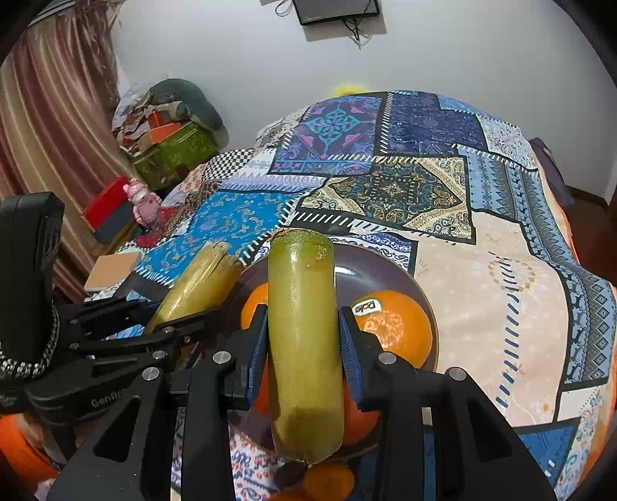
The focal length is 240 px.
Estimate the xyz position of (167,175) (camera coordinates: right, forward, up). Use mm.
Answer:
(-862, 1293, 514)

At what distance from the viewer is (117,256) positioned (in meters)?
0.589

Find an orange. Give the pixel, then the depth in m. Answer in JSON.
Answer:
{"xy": [397, 332], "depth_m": 0.129}

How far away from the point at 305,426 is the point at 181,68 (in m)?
1.885

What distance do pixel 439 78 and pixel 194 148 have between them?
1526mm

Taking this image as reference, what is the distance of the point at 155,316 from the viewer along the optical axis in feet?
0.473

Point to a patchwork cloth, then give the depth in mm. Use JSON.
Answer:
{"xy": [386, 154], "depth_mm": 381}

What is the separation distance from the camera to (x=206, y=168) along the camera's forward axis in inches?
35.90

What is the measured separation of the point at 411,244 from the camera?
24.5 centimetres

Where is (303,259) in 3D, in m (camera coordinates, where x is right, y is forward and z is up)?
(0.001, 0.113, -0.002)

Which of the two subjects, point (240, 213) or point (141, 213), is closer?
point (240, 213)

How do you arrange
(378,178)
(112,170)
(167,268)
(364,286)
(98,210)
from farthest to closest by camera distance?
(112,170) > (98,210) > (378,178) > (167,268) > (364,286)

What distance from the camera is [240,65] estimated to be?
1.052 meters

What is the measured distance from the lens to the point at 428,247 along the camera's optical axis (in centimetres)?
23.4

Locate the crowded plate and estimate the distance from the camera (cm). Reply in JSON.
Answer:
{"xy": [370, 270], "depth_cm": 21.4}

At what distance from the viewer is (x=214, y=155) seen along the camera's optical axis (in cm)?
154.4

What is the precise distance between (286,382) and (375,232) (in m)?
0.223

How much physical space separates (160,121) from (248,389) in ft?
5.390

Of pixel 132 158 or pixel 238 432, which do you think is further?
pixel 132 158

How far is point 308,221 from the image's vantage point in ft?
1.041
